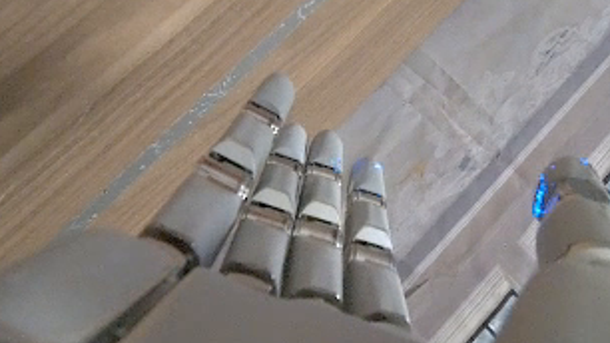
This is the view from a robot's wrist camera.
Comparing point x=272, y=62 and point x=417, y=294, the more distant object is point x=417, y=294.
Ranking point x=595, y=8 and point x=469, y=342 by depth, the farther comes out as point x=595, y=8.
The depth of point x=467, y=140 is 0.57 m.
